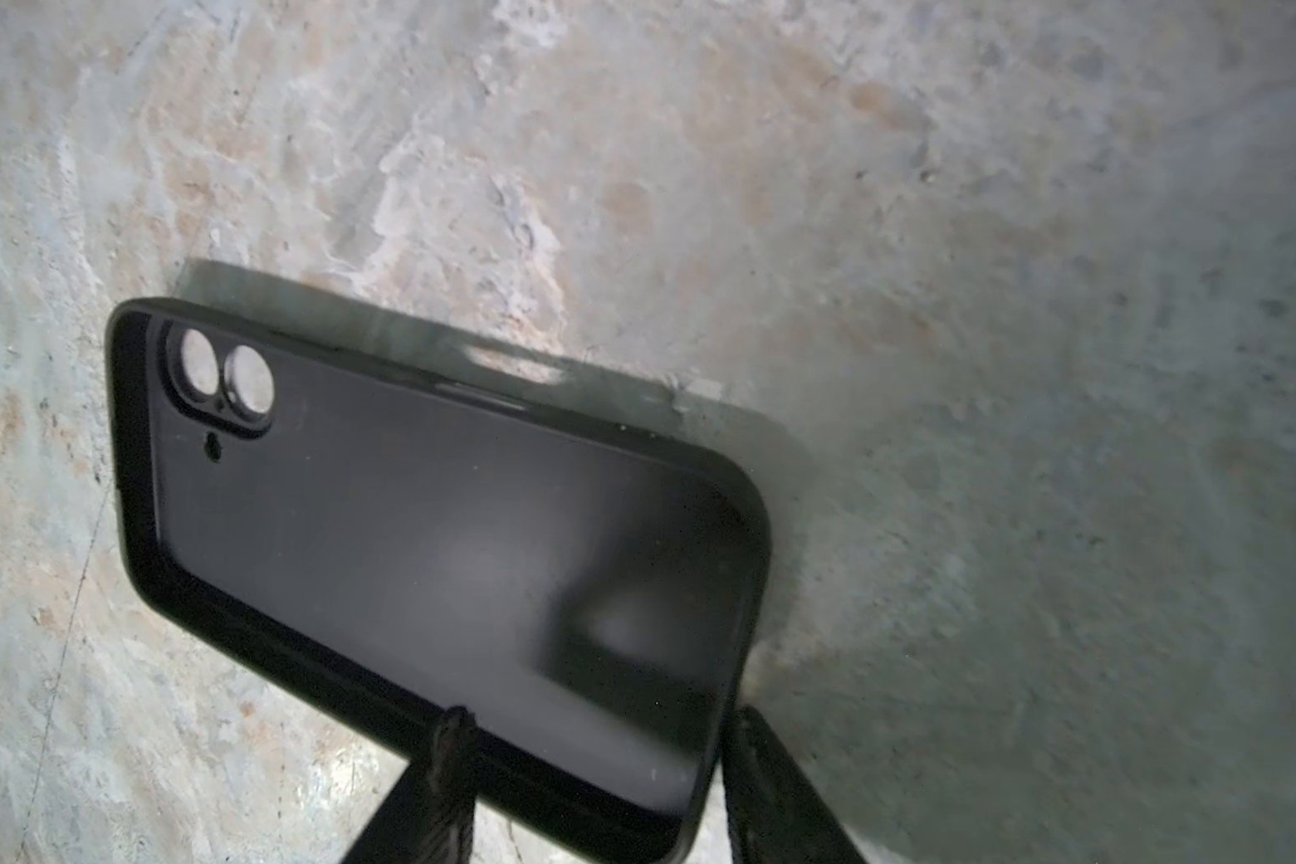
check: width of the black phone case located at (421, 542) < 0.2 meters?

Yes

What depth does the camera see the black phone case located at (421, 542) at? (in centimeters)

It's about 11.4 centimeters away.

